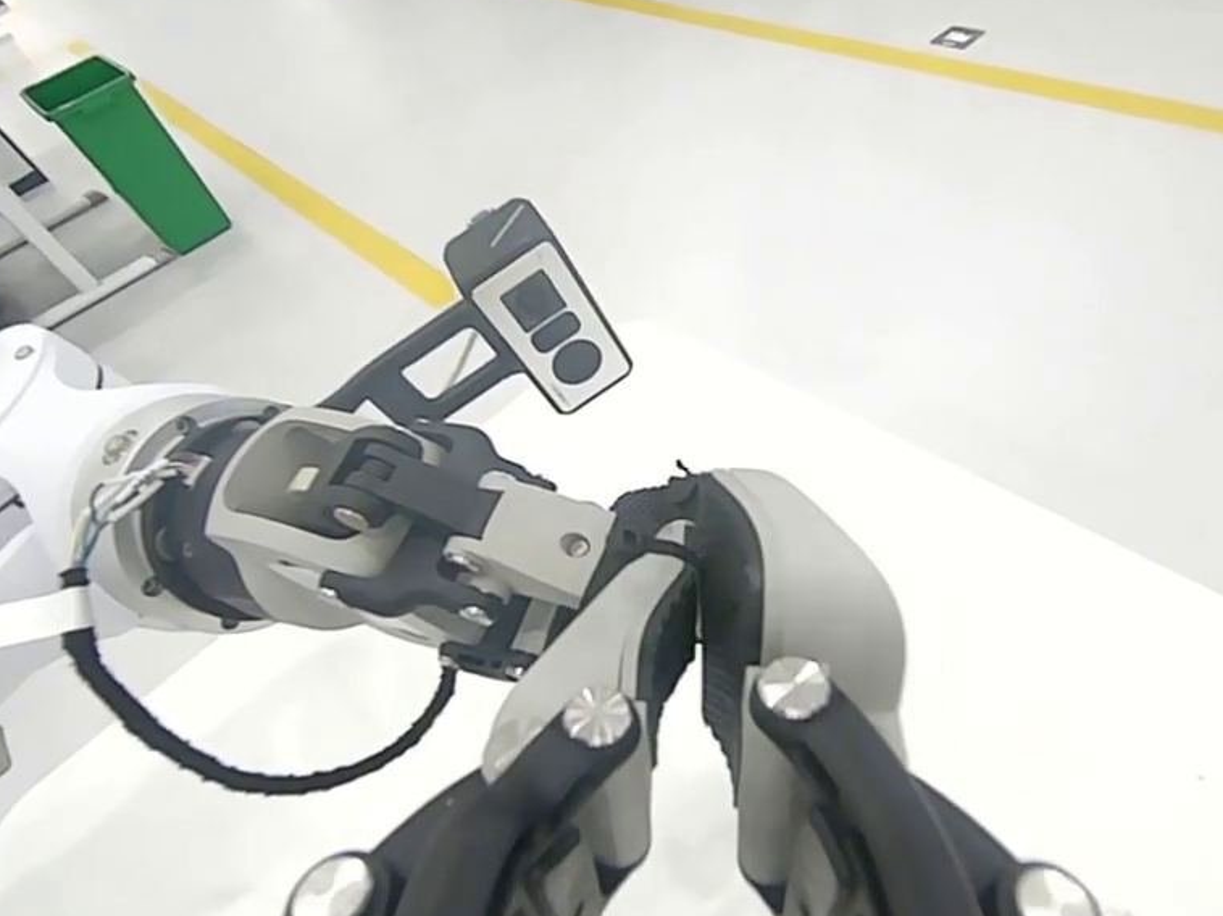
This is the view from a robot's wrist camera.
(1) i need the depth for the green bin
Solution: 2.00 m
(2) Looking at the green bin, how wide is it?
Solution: 0.23 m
